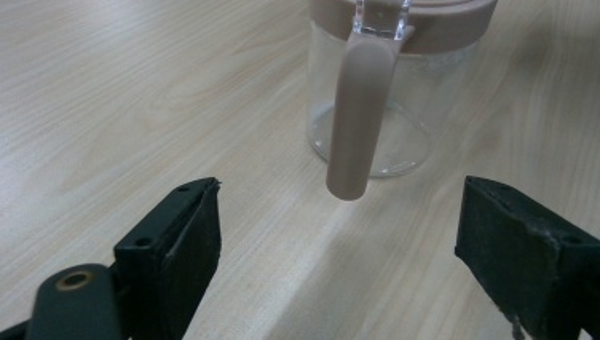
<question>How far off is point (584, 281) from point (420, 107) (centimeters)? Format: JSON</question>
<answer>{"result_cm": 10.7}</answer>
<question>What is the distance between the camera and point (252, 31) (centimeters)? Format: JSON</question>
<answer>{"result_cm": 30.4}</answer>
<question>What distance is point (59, 16) from the camera at (centimeters)? Format: JSON</question>
<answer>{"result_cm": 31.8}</answer>
